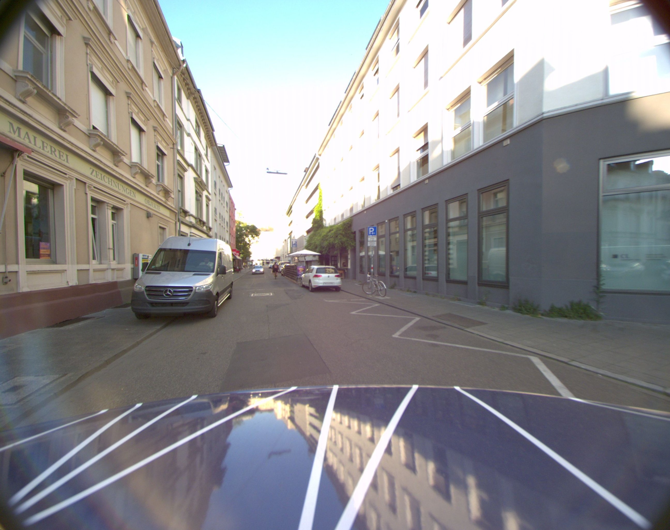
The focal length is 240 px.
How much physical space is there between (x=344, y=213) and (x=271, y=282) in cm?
870

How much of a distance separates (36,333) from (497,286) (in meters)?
11.9

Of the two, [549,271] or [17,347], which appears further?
[549,271]

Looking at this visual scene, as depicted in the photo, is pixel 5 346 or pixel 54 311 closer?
pixel 5 346

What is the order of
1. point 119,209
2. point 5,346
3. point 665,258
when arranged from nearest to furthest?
point 5,346 < point 665,258 < point 119,209

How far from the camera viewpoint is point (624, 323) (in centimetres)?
537

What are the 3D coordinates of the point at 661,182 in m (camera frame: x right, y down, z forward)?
(7.34, -1.91, 5.32)

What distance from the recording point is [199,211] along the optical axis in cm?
2021

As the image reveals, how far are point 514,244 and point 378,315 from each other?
4.40m

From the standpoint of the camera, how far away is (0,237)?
4761 mm

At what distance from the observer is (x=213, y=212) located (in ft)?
83.8

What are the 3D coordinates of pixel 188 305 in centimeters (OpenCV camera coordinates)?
(-389, 99, 621)

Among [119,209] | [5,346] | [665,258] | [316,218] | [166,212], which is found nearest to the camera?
[5,346]

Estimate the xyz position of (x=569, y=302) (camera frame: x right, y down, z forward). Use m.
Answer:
(5.74, 0.87, 5.81)

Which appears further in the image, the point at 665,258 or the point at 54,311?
the point at 54,311

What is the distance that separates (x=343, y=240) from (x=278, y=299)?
8.43 metres

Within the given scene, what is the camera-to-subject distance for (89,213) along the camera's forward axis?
7.59m

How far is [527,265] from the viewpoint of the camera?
6.39 meters

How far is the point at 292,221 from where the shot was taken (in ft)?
190

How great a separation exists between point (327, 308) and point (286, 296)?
173 inches

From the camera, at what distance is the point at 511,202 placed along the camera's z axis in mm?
6699

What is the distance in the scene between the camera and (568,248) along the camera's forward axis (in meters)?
5.77

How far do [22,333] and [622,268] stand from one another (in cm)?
1358
